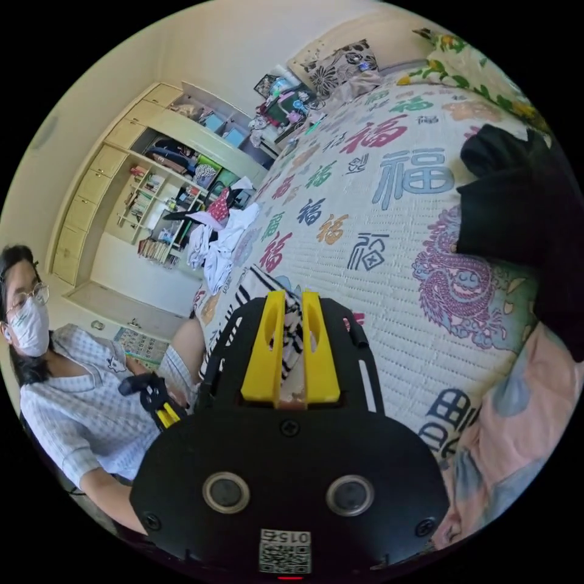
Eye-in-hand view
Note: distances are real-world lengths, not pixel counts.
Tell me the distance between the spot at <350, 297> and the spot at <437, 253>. ~12.0 centimetres
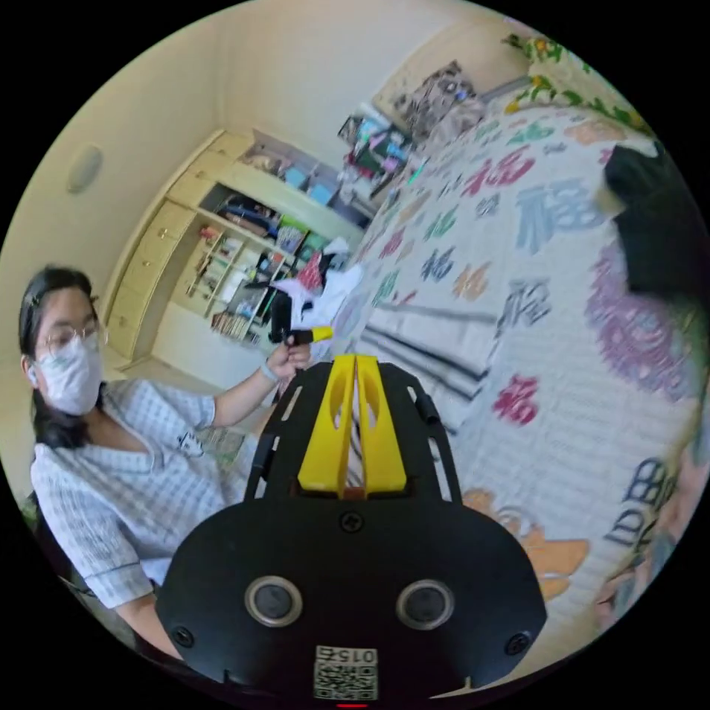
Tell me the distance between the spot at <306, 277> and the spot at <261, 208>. ~164.9 centimetres
